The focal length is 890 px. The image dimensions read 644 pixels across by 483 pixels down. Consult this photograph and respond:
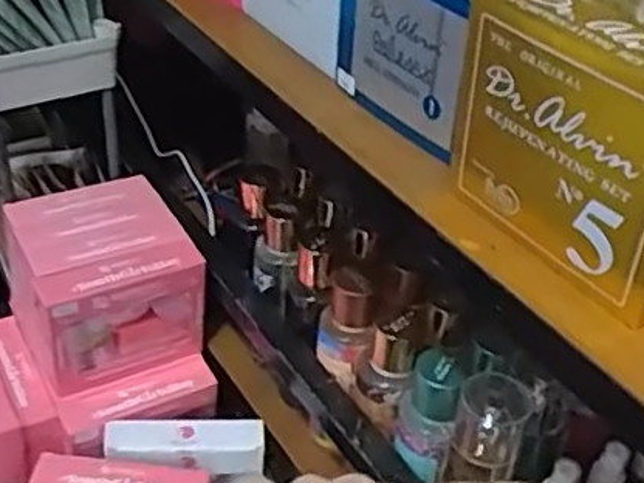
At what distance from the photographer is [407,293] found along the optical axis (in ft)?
2.32

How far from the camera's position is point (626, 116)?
1.254 ft

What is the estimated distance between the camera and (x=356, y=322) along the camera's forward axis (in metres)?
0.70

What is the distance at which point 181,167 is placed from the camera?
1.08 m

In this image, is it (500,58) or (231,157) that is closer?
(500,58)

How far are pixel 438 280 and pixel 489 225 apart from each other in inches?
8.28

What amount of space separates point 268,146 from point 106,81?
219 mm

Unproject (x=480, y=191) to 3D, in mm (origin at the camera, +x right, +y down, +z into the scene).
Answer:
(86, -27, 485)

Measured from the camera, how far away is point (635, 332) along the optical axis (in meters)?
0.43

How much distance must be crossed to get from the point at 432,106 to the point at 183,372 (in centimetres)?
43.5

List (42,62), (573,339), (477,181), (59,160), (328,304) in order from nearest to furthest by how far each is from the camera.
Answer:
(573,339) < (477,181) < (328,304) < (42,62) < (59,160)

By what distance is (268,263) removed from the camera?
796mm

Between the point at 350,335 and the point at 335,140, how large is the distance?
204 millimetres

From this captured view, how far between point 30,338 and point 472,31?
0.60 metres

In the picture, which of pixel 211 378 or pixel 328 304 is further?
pixel 211 378

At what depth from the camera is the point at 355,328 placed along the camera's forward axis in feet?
2.31

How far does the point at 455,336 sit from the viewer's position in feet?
2.34

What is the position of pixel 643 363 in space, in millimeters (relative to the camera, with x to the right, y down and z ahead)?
(148, 56, 412)

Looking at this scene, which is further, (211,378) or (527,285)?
(211,378)

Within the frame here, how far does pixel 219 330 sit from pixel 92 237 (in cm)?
16.0

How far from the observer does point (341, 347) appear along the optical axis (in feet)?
2.34

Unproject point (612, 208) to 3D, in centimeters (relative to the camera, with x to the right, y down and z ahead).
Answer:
(13.2, -1.5, 40.9)

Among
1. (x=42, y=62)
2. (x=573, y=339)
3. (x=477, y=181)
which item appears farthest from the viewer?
(x=42, y=62)
